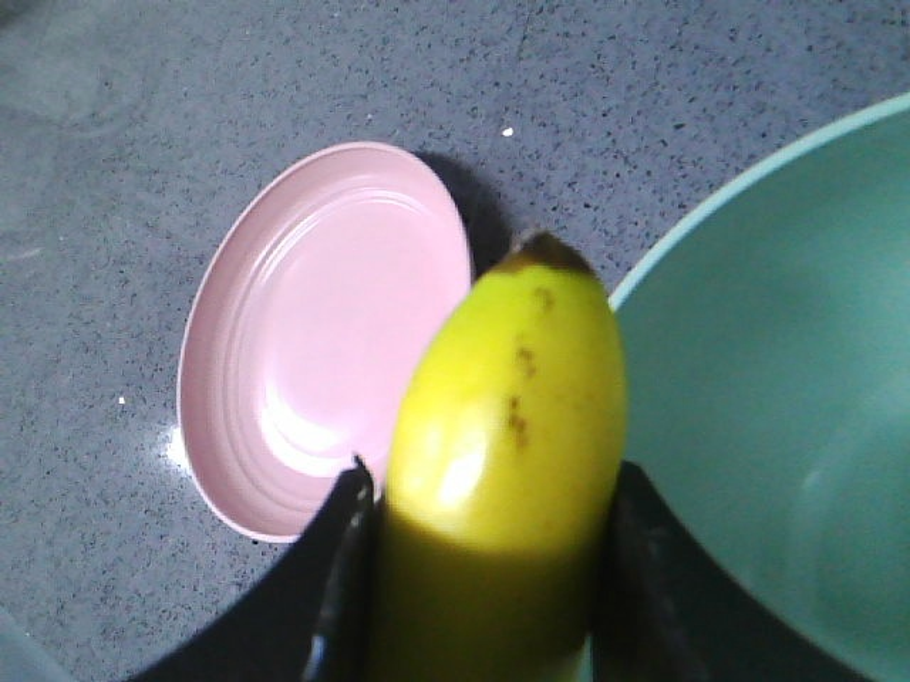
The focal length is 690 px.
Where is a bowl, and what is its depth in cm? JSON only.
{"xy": [765, 313], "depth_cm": 19.9}
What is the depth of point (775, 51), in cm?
27.3
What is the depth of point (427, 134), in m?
0.37
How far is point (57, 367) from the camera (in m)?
0.54
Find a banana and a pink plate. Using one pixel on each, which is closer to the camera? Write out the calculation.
Banana: at (509, 432), depth ~ 8.5 cm
Pink plate: at (339, 273), depth ~ 37.7 cm
Depths: 8.5 < 37.7
Closer: banana
